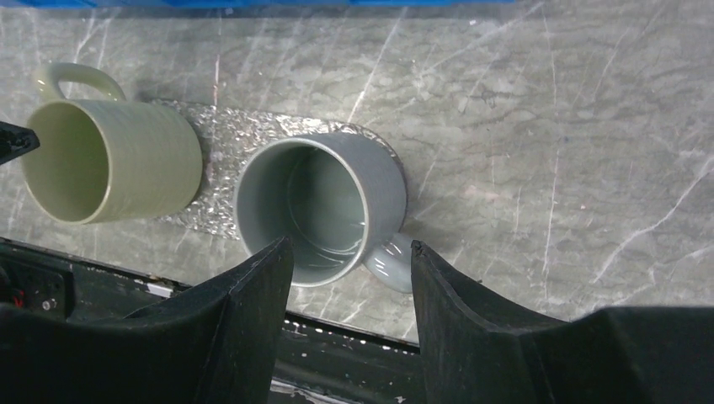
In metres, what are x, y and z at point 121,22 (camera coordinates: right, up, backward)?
(-0.229, 0.168, -0.342)

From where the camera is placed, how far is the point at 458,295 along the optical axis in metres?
0.087

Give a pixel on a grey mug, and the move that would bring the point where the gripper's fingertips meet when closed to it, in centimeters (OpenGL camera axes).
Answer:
[320,202], offset (-2.9, 1.7, -14.9)

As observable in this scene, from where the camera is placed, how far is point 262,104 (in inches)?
12.31

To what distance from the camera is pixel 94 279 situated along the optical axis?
0.392 metres

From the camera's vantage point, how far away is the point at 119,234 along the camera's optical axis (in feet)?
1.240

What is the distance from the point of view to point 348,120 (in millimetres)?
294

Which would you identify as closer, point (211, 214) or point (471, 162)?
point (471, 162)

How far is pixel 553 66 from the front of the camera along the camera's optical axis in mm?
250

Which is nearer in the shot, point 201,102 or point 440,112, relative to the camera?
point 440,112

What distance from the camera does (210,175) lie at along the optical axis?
13.28 inches

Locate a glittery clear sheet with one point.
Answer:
(223, 139)

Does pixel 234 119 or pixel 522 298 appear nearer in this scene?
pixel 522 298

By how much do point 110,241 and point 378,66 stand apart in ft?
1.082

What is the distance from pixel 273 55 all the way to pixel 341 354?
0.263 m

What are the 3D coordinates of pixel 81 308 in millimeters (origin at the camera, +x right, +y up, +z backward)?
(-315, -121, -403)

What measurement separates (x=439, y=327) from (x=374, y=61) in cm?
23.9

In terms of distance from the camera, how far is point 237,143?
323mm

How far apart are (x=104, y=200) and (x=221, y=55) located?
152mm
